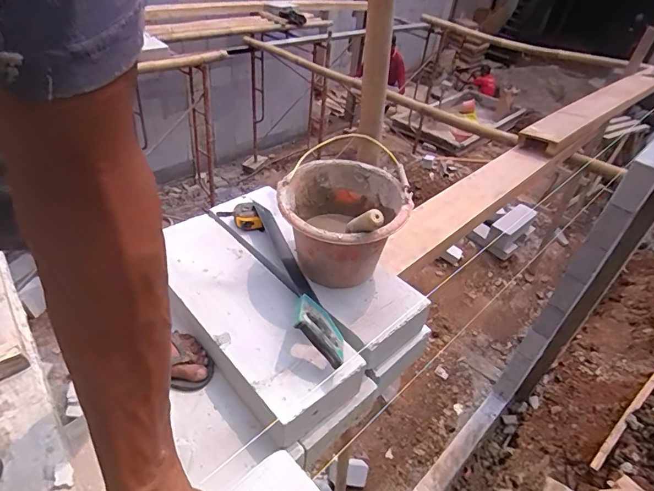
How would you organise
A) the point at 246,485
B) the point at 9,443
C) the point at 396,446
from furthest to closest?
the point at 396,446 > the point at 9,443 > the point at 246,485

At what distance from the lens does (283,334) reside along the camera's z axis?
82.5cm

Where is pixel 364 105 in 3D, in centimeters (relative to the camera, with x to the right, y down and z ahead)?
(10.3, -38.1, 116.6)

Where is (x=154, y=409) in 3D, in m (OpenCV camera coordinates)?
(-0.111, 0.105, 0.275)

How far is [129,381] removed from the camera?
0.25 meters

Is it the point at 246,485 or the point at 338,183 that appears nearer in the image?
the point at 246,485

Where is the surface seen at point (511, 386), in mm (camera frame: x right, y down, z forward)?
(979, 751, 2270)

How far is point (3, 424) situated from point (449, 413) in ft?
7.78

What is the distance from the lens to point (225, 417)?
788mm

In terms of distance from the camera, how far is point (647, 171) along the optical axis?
4.569 ft

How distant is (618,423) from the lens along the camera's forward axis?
2233 mm

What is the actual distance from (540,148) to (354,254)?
1.31 m

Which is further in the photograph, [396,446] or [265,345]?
[396,446]

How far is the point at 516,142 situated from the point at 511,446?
1.67 meters

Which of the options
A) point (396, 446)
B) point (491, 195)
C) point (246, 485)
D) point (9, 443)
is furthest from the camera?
point (396, 446)

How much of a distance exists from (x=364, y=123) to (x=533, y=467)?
2.09 meters

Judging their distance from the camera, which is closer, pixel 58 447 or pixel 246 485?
pixel 246 485

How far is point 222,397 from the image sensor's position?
0.82 m

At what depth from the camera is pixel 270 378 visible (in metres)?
0.75

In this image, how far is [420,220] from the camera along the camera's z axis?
1.42 meters

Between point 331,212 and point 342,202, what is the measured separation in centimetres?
3.6

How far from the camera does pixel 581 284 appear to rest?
1.84 meters

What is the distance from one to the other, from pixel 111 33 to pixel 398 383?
266.1 cm
